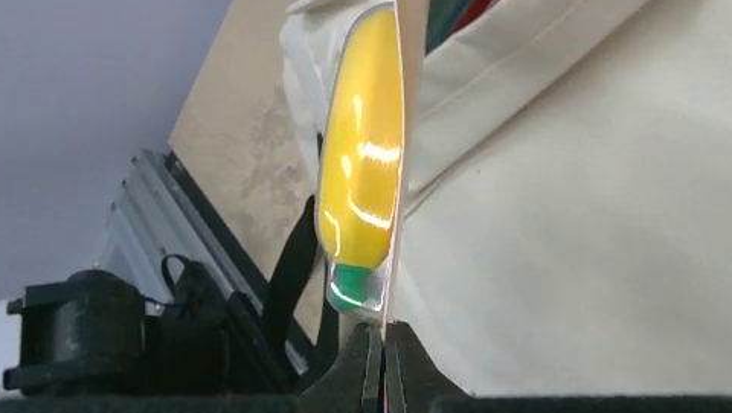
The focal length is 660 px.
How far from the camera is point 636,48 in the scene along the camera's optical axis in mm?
234

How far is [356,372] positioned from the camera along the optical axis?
0.348 ft

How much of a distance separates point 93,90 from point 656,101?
0.580 m

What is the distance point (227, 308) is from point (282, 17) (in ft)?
0.838

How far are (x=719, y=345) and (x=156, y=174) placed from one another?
1.944ft

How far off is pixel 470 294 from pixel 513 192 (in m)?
0.048

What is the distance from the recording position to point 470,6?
0.271 meters

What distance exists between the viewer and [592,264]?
240 mm

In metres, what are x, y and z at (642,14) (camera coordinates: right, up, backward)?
(0.101, 0.070, -0.233)

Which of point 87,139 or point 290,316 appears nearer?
point 290,316

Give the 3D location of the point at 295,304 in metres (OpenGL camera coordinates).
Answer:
(-0.051, -0.070, -0.487)

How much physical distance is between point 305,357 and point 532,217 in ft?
0.840

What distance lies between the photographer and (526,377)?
25.8 centimetres

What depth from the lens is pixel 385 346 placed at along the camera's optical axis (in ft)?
0.402

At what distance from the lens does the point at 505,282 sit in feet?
0.876

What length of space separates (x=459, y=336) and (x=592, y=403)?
258 mm

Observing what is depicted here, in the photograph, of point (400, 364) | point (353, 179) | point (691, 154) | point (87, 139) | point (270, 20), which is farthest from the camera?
point (87, 139)

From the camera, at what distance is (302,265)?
0.474m

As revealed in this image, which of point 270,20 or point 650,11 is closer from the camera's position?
point 650,11

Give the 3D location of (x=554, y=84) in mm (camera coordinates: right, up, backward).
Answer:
(74, 48, -256)

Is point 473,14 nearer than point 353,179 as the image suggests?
No

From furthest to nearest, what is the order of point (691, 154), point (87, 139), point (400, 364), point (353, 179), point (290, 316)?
1. point (87, 139)
2. point (290, 316)
3. point (691, 154)
4. point (353, 179)
5. point (400, 364)

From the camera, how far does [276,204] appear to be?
53.2 centimetres
